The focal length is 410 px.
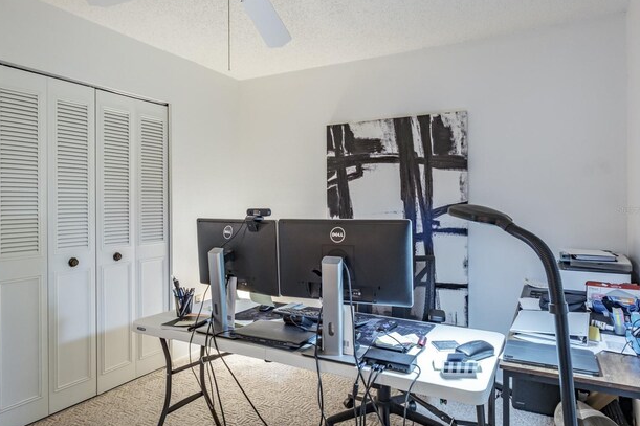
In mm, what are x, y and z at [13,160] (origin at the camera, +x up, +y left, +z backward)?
(307, 1797, -2396)

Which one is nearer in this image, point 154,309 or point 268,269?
point 268,269

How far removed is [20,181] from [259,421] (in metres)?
2.02

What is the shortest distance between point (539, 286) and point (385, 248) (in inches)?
63.3

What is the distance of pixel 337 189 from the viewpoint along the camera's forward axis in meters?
3.47

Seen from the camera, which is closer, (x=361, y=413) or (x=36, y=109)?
(x=361, y=413)

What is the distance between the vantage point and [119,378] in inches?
117

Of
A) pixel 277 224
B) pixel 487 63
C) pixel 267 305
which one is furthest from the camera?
pixel 487 63

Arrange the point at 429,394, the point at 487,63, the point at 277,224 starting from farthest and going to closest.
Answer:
the point at 487,63, the point at 277,224, the point at 429,394

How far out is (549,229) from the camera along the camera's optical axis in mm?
2760

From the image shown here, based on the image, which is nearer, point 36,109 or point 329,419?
point 329,419

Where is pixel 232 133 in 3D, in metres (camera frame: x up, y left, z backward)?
(0.77, 0.85, -3.94)

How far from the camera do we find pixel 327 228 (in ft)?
5.50

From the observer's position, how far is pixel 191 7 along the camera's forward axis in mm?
2515

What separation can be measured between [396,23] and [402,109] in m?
0.71

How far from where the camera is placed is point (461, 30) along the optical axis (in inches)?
112

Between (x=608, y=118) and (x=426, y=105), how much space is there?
3.88 ft

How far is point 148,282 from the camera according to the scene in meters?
3.17

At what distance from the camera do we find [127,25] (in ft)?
9.14

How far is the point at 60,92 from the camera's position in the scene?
2614 mm

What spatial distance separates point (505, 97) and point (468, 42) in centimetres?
51

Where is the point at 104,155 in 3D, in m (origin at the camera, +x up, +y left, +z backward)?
(0.40, 1.51, -2.86)

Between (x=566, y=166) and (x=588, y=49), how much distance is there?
768 mm
